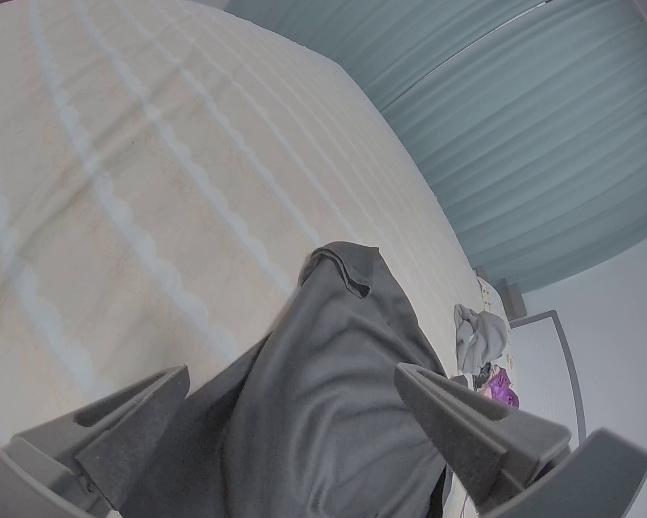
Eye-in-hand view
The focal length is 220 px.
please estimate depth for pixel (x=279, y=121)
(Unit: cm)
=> Estimated at 29.5 centimeters.
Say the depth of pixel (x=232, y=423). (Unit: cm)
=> I'd estimate 11.3 centimeters.
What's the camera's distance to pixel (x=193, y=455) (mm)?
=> The camera is 90 millimeters from pixel (x=193, y=455).
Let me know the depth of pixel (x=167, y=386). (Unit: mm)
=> Estimated at 67 millimeters.
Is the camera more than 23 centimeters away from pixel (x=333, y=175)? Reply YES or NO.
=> YES
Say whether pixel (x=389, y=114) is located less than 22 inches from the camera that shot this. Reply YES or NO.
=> NO
